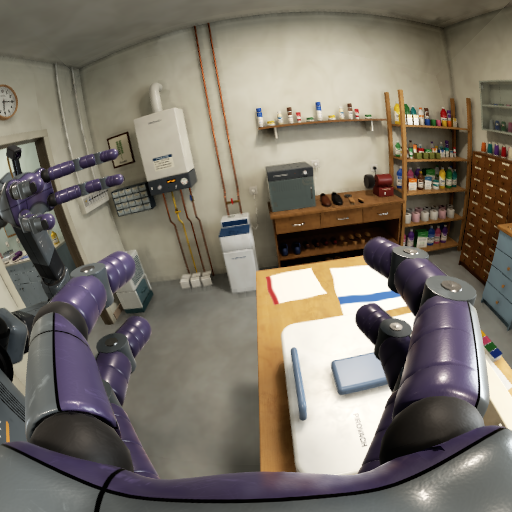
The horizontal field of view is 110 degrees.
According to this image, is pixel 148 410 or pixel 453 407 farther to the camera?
pixel 148 410

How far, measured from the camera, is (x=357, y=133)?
2.479m

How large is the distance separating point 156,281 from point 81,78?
2.721 meters

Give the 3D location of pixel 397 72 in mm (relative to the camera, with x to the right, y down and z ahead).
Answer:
(1541, -1999, 2126)

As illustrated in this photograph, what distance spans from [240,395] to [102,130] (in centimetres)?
294.7

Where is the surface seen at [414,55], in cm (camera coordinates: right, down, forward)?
(177.5, -224.6, 200.3)

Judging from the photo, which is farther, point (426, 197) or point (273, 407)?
point (426, 197)

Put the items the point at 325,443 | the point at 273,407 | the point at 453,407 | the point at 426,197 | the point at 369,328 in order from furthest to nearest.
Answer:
the point at 426,197 > the point at 273,407 > the point at 325,443 > the point at 369,328 > the point at 453,407

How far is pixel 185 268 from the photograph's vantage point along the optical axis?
10.503 feet

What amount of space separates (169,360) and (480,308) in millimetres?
2870

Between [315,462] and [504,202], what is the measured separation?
2.587 m

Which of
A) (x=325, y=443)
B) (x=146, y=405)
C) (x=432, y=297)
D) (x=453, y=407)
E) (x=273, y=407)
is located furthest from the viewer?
(x=146, y=405)

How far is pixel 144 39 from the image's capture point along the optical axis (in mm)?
1932

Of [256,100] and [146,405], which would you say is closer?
[146,405]

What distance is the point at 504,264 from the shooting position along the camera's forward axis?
1.539 meters

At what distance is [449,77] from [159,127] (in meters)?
3.345

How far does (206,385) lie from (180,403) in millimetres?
240

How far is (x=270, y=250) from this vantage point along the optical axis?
310.2 cm

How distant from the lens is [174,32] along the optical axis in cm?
195.2

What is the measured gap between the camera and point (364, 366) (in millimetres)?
585

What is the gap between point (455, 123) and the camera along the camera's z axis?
2.223 meters

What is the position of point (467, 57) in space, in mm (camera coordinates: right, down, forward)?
(2314, -2172, 1656)

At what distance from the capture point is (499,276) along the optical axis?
5.286ft
